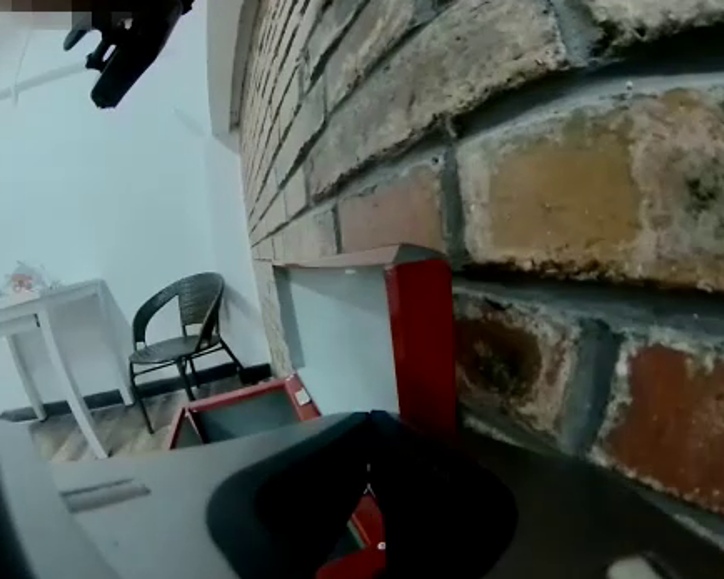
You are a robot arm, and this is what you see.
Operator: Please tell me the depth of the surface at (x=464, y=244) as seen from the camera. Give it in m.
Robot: 0.094 m
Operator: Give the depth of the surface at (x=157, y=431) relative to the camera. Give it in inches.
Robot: 36.5 in
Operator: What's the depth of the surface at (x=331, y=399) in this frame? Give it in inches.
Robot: 10.8 in
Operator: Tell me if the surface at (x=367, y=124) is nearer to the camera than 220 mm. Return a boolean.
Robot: true
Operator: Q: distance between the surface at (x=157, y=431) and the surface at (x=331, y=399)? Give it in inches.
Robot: 50.1 in
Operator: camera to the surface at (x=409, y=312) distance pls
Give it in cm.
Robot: 10.2 cm
